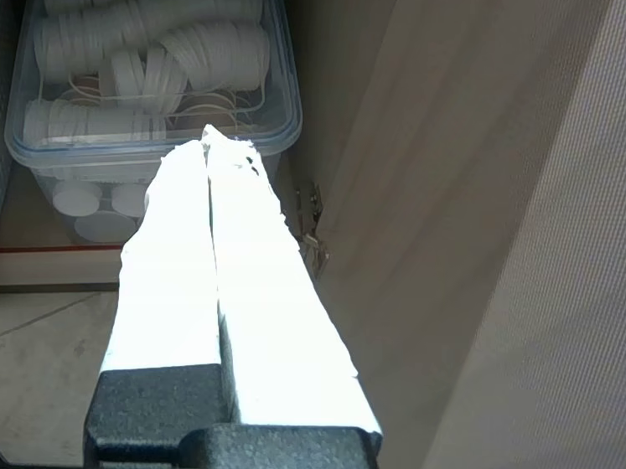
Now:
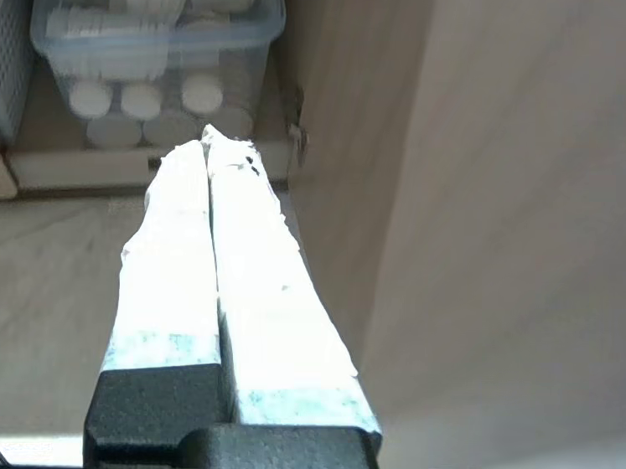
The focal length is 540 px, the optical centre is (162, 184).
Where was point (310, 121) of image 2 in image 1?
[330, 238]
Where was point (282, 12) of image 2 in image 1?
[298, 114]
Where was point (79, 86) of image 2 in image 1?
[63, 187]
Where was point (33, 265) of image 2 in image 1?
[14, 372]
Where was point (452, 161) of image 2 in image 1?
[552, 457]
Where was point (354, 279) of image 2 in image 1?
[385, 451]
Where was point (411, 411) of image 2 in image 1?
out of view
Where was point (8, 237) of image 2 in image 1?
out of view
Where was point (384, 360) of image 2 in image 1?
out of view
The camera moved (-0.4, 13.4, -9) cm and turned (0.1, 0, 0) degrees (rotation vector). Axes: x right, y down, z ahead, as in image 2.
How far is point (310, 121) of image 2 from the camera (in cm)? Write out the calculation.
Same point in image 1: (330, 238)
Lens distortion: small
With the camera's turn undone = (330, 238) rotated by (-0.1, 0, 0) degrees = (330, 239)
Disparity in y = 239 - 121 = 118 px
Pixels from centre = 239 - 184 = 55 px
Depth = (focal length · move down - pixels from centre · move ahead) / disparity = (540 · 13.4 - 55 · (-9)) / 118 = (7236 - (-495)) / 118 = 7731 / 118 = 65.5 cm
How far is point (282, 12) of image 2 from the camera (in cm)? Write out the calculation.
Same point in image 1: (298, 114)
Lens distortion: small
With the camera's turn undone = (298, 114) rotated by (-0.1, 0, 0) degrees = (298, 115)
Disparity in y = 115 - 12 = 103 px
Pixels from centre = 115 - 184 = -69 px
Depth = (focal length · move down - pixels from centre · move ahead) / disparity = (540 · 13.4 - (-69) · (-9)) / 103 = (7236 - 621) / 103 = 6615 / 103 = 64.2 cm
